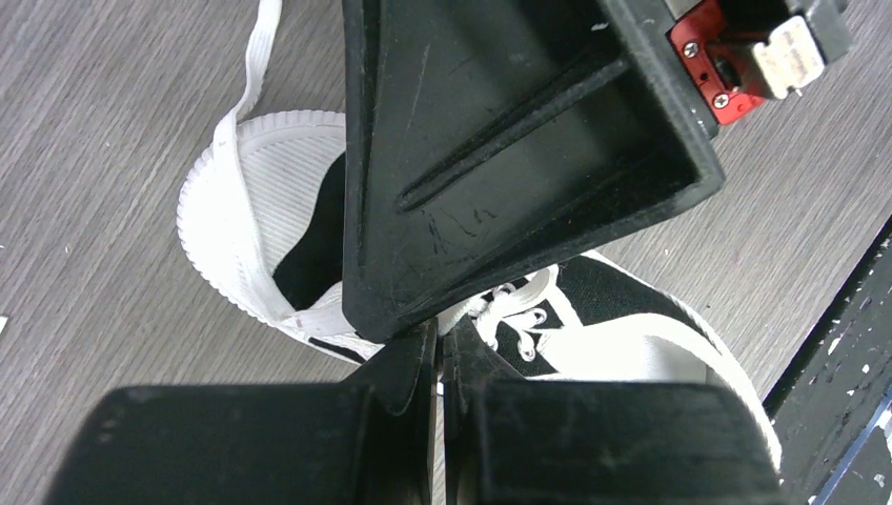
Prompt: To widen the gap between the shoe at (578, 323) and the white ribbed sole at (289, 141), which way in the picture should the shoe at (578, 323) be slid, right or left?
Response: Right.

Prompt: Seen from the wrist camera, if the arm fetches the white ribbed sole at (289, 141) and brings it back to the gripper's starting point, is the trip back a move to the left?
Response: No.

